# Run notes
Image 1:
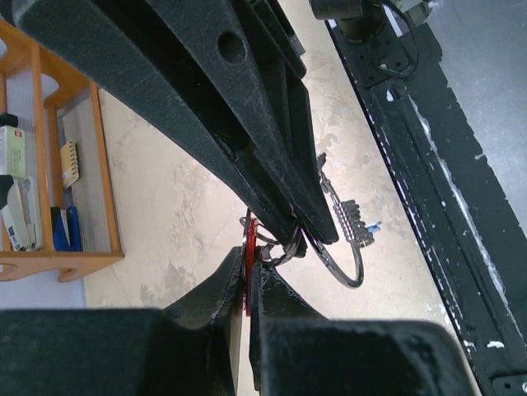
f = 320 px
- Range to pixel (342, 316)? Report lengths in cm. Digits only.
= 46.8
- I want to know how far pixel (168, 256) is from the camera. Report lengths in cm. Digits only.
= 62.9
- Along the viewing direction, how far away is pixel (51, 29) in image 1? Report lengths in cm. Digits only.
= 8.6
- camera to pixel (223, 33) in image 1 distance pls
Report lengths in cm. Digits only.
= 9.5
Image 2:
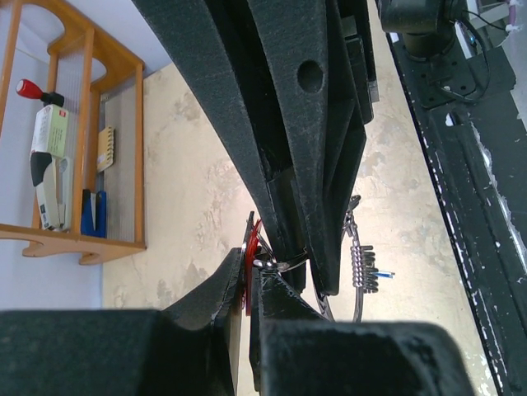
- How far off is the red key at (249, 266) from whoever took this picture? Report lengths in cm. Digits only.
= 12.5
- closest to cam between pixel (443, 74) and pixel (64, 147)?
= pixel (443, 74)
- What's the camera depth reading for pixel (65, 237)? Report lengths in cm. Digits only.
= 52.5
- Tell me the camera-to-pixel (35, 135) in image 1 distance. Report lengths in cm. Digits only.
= 63.0
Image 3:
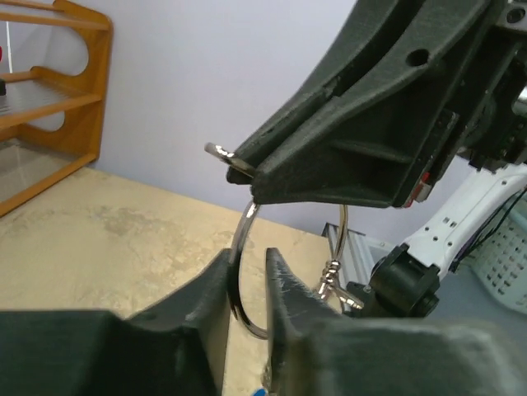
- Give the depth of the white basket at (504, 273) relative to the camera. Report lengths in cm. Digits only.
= 68.2
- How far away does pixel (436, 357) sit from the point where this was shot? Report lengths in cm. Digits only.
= 3.2
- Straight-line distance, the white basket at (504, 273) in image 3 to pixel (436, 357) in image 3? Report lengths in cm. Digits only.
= 82.8
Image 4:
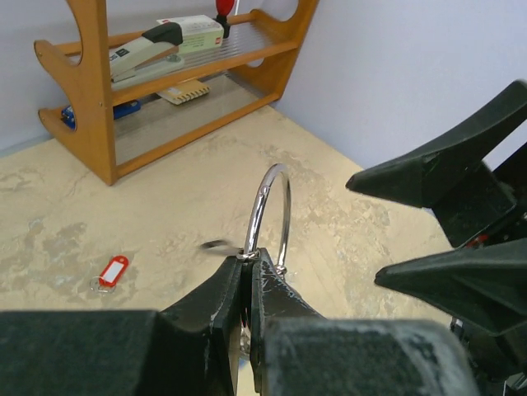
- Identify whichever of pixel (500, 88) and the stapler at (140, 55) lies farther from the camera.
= pixel (500, 88)
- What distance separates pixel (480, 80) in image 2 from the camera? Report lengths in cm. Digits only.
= 42.5
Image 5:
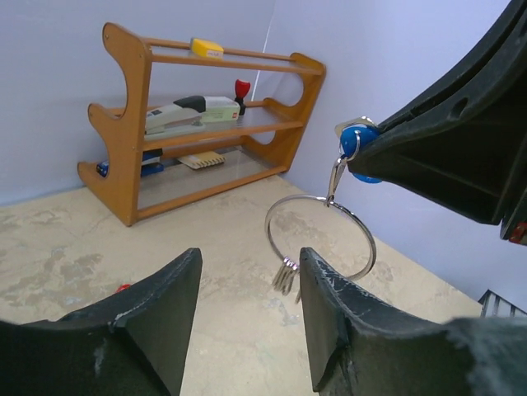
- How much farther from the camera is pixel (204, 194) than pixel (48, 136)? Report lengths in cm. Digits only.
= 12.4
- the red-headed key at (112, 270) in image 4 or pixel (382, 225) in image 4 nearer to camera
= red-headed key at (112, 270) in image 4
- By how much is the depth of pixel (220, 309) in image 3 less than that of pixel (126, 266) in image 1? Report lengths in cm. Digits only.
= 59.7
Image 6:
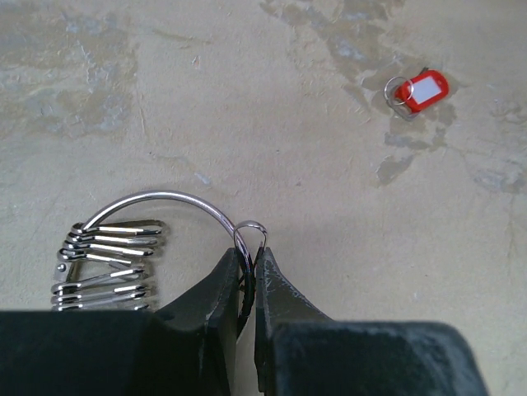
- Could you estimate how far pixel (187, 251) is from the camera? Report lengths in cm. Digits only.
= 15.6
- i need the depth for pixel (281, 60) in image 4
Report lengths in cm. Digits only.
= 75.5
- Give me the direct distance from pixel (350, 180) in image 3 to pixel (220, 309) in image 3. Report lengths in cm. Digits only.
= 8.6
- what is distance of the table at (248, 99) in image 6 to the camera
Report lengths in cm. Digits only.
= 19.0
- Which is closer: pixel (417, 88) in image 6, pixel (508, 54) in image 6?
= pixel (417, 88) in image 6
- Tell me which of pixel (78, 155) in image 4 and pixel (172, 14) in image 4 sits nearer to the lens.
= pixel (78, 155) in image 4
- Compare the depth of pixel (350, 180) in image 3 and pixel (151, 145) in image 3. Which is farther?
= pixel (151, 145) in image 3
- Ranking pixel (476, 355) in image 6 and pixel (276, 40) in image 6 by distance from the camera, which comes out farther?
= pixel (276, 40) in image 6
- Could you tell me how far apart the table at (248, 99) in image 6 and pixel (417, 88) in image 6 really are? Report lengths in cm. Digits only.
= 12.0
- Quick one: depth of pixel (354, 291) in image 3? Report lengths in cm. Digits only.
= 56.3
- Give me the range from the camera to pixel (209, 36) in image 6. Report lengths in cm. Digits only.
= 19.6
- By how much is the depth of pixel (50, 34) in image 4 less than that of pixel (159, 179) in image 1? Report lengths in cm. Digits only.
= 18.5
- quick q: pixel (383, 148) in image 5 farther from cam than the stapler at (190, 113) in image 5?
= no
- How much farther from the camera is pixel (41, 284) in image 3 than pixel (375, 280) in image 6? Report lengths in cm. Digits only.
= 23.2
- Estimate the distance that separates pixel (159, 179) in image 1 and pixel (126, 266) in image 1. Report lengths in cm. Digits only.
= 19.6
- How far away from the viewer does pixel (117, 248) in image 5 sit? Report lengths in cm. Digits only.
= 51.6
